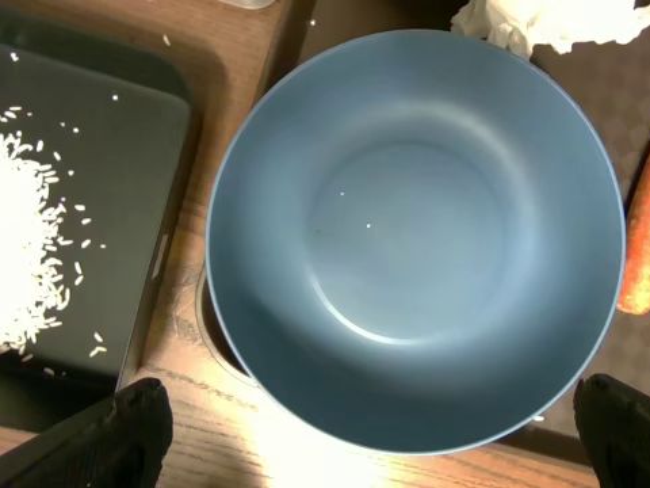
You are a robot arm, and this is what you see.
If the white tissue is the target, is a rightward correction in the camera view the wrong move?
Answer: no
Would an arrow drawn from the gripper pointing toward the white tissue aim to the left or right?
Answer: right
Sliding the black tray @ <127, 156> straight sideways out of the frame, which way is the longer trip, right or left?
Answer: right
